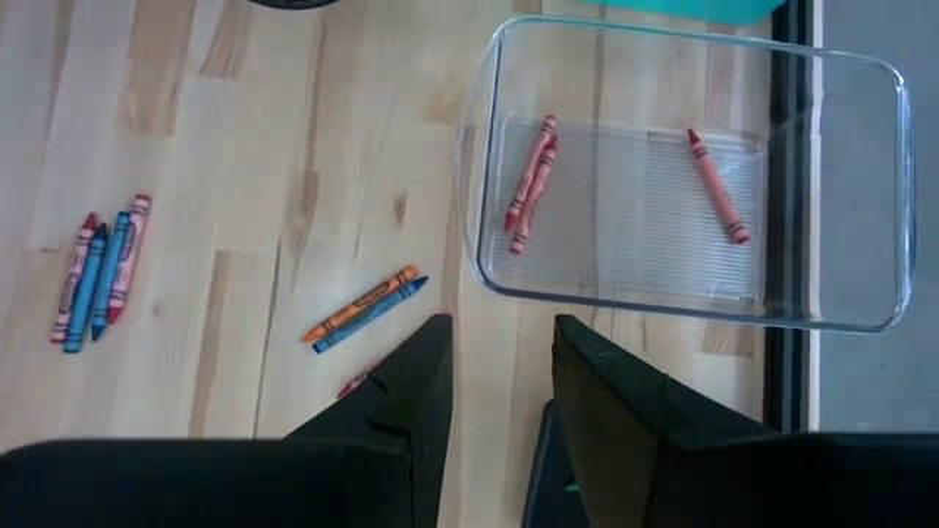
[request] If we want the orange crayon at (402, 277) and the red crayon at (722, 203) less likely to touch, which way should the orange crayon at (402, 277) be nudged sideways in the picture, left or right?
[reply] left
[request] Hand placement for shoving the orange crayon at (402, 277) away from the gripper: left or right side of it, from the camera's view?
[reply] right
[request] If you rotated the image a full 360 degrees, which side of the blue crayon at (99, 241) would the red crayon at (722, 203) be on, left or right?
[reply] right
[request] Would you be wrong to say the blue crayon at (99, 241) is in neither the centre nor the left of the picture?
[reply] yes
